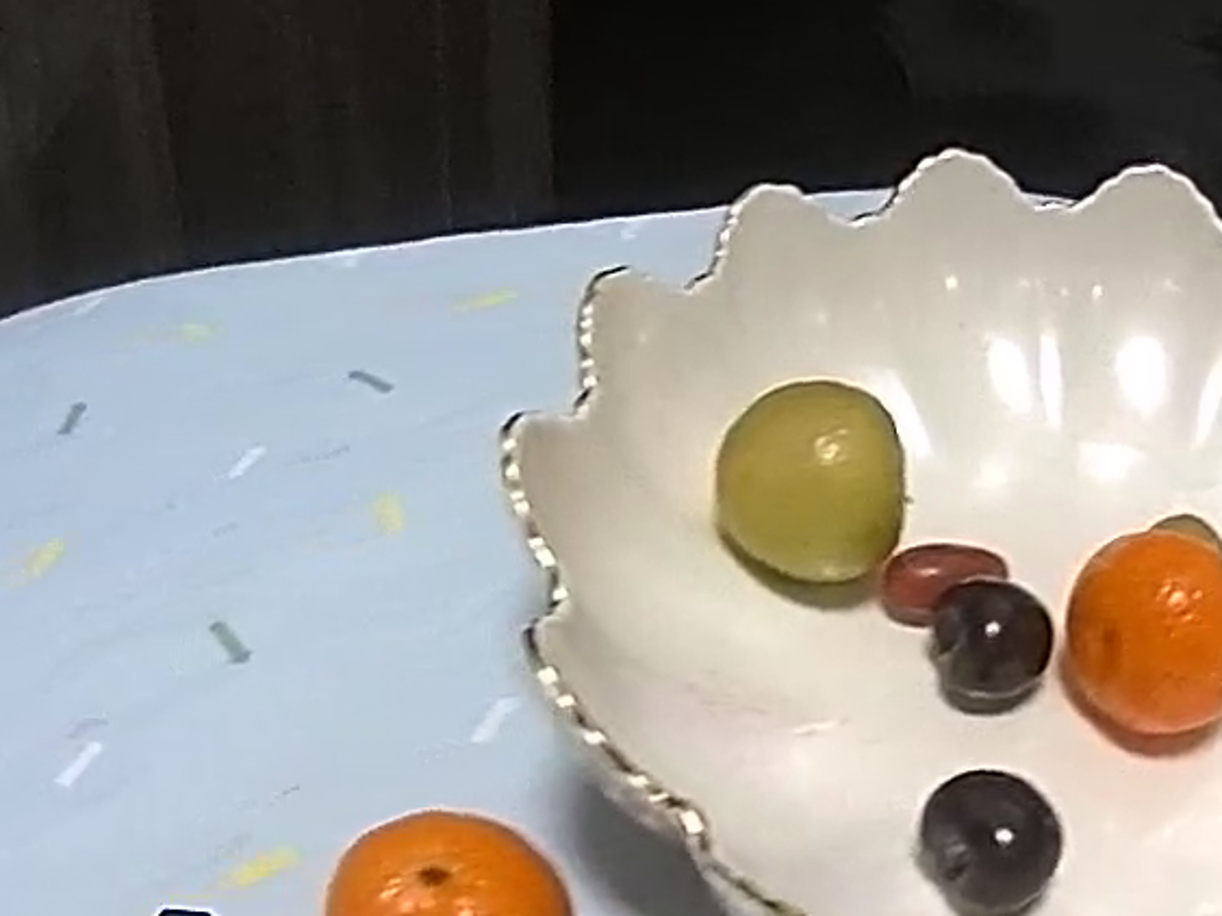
If the camera were pointing due north, would the orange at <446, 914> be west or east of the green fruit at <808, 465>?
west
Rotate this image 180 degrees: would the green fruit at <808, 465> then appear lower than the orange at <446, 914>?
yes
